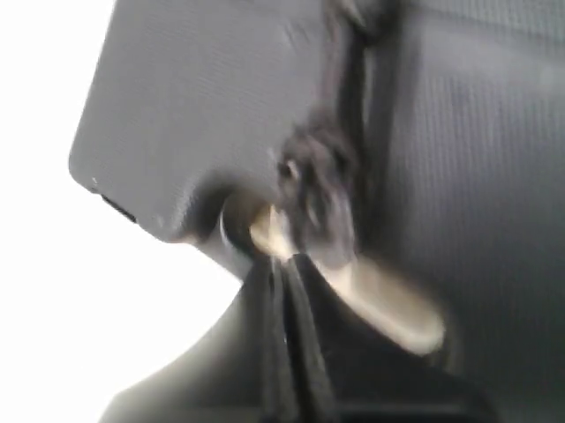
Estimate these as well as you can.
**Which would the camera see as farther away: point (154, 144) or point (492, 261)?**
Point (154, 144).

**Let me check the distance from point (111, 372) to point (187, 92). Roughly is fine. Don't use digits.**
Nineteen centimetres.

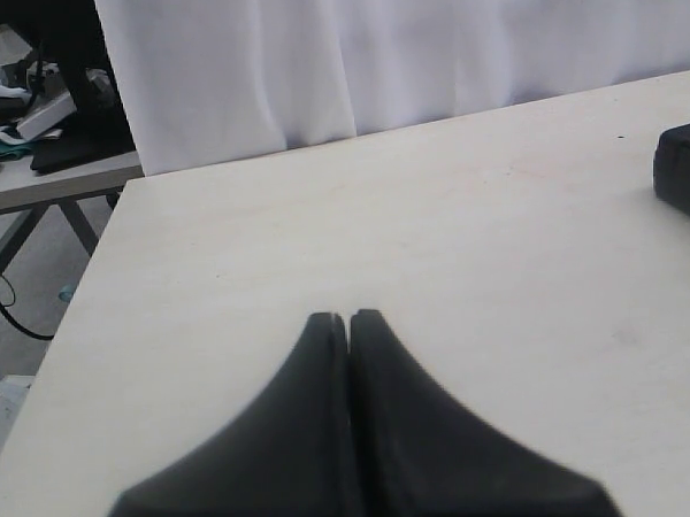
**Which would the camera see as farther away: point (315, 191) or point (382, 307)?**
Point (315, 191).

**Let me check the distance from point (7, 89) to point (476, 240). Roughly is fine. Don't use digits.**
Ninety centimetres.

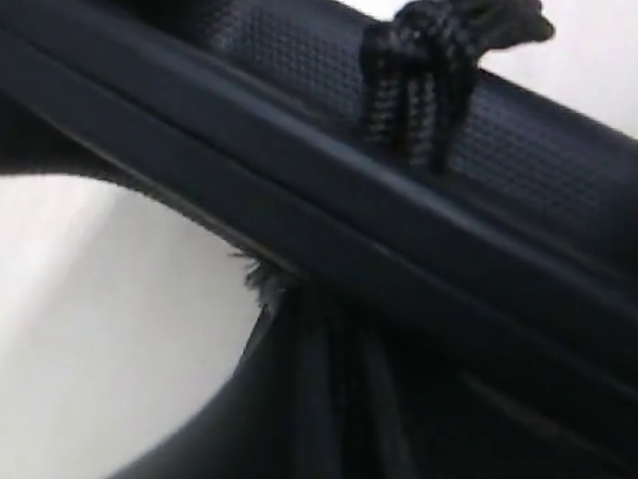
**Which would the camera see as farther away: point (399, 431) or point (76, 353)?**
Point (76, 353).

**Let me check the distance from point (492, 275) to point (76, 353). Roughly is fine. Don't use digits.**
Twenty-four centimetres.

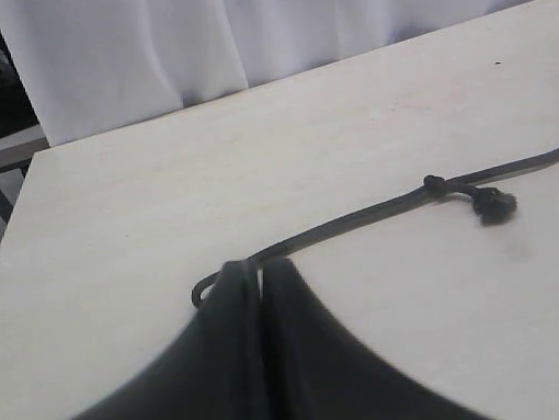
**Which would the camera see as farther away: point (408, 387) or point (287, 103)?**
Point (287, 103).

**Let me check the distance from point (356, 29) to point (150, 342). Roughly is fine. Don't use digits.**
Forty-seven centimetres.

